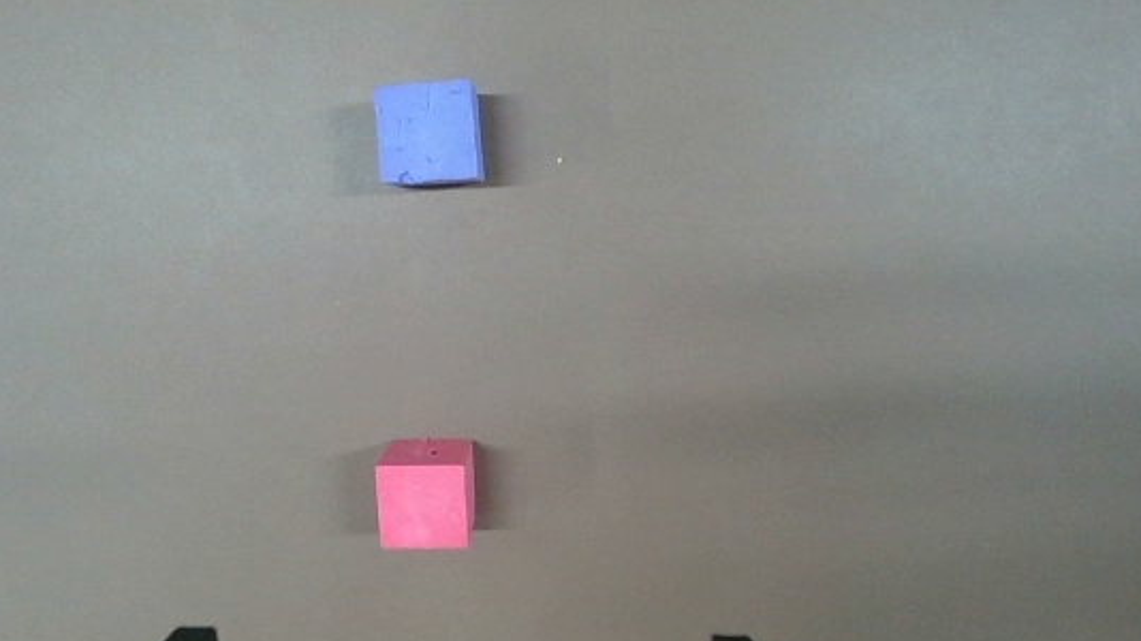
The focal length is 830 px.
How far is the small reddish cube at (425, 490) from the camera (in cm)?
59.4
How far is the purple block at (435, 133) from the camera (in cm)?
51.5
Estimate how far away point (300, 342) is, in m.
0.59
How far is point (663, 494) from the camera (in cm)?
60.6
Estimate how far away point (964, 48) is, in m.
0.54
